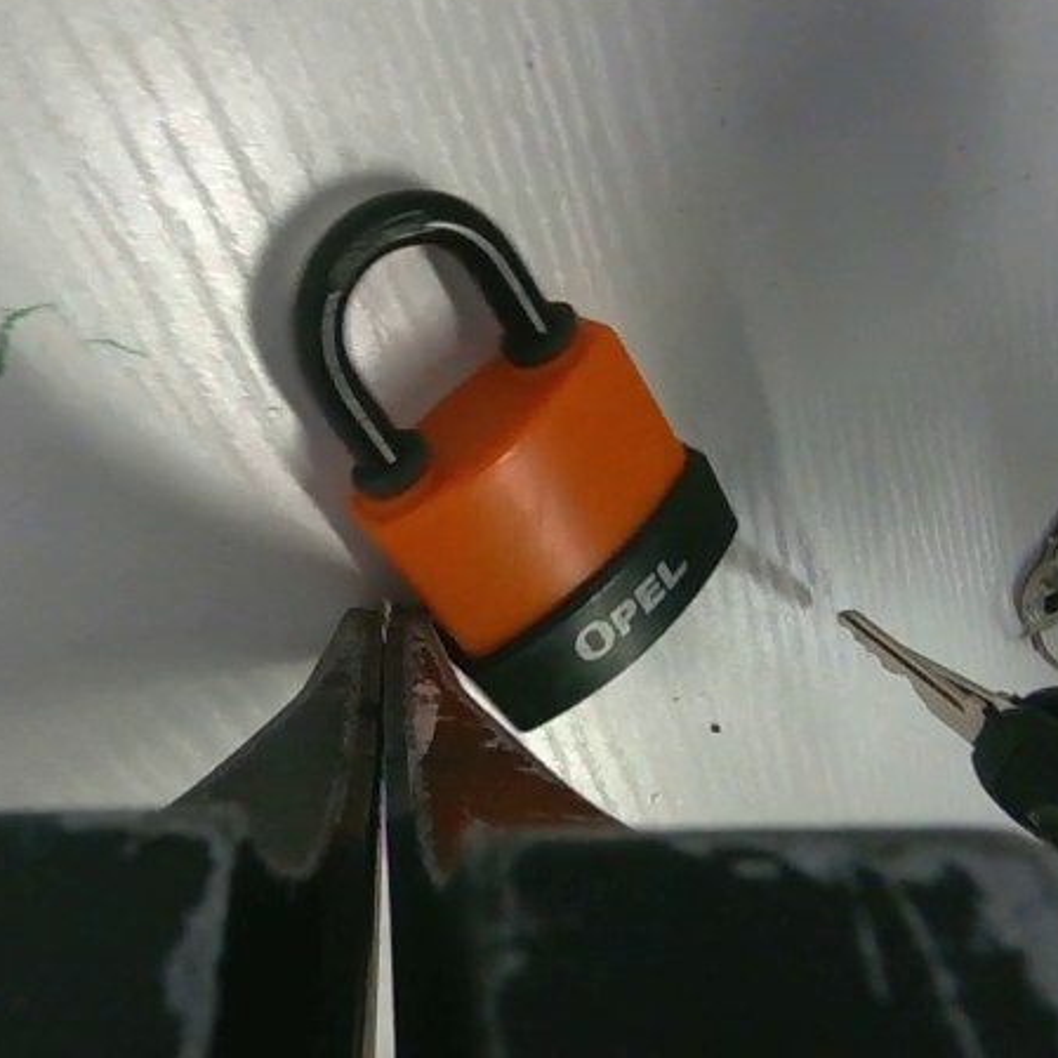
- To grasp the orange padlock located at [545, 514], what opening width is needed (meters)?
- 0.041m, roughly.
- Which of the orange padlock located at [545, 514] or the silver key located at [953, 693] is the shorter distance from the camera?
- The orange padlock is in front.
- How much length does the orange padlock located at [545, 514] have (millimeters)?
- Looks like 71mm.
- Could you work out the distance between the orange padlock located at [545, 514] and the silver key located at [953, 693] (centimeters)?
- Around 10.0cm.
